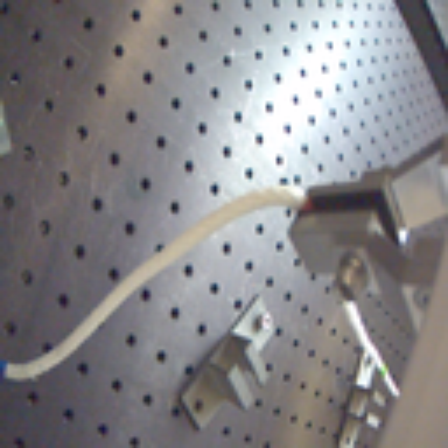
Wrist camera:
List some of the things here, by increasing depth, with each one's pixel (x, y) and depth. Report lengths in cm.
- silver metal bracket: [222, 379], 25.2 cm
- silver metal bracket: [358, 414], 36.9 cm

